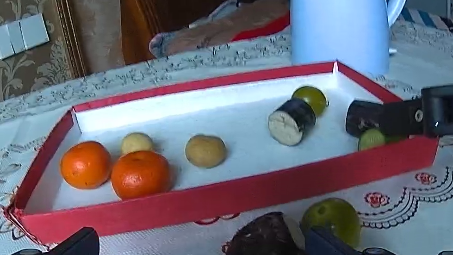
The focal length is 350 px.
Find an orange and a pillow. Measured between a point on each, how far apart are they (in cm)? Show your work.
Orange: pixel (86, 162), depth ~ 26.7 cm
Pillow: pixel (266, 16), depth ~ 147.0 cm
Offset across the image ~ 71.5 cm
Depth offset = 147.0 - 26.7 = 120.3 cm
Distance = sqrt(offset across the image**2 + depth offset**2) = sqrt(71.5**2 + 120.3**2) = 139.9 cm
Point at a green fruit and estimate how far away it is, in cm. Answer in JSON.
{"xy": [336, 214], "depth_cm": 17.2}
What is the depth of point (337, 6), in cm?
40.4
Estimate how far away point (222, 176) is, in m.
0.273
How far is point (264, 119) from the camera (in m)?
0.347
